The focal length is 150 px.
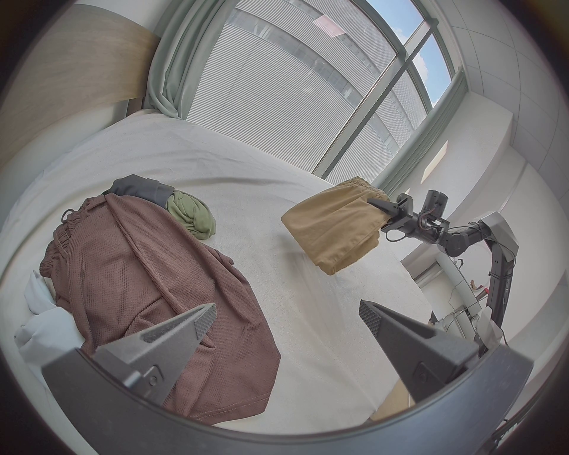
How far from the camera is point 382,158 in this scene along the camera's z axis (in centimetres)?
149.9

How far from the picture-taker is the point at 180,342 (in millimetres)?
52

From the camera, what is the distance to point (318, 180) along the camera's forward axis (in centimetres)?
134.6

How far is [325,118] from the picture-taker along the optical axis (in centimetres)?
117.6

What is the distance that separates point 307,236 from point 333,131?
1.409 metres

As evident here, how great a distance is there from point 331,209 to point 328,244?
0.088 m

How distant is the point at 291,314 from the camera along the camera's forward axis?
11.81 inches

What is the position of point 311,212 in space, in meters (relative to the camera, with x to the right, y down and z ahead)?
(0.066, -0.036, 0.368)

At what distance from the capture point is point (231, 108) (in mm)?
915

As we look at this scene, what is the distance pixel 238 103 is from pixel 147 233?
116.4cm

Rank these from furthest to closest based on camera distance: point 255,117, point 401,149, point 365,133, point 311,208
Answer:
point 401,149 → point 365,133 → point 255,117 → point 311,208

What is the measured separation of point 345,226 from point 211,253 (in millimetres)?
273

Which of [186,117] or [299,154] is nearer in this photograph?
[186,117]

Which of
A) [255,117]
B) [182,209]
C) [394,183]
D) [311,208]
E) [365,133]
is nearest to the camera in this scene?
[182,209]

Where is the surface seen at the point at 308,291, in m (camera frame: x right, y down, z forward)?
(0.060, 0.161, 0.369)

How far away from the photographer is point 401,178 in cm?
163.3

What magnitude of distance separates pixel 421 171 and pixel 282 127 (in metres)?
1.912

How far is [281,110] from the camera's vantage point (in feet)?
3.395

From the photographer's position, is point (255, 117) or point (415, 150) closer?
point (255, 117)

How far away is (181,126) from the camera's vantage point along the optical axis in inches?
26.60

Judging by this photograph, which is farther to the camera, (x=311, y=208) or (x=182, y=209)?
(x=311, y=208)

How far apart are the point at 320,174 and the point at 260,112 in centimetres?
81.7

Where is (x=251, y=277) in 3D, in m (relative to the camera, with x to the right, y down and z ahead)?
(-0.071, 0.105, 0.314)
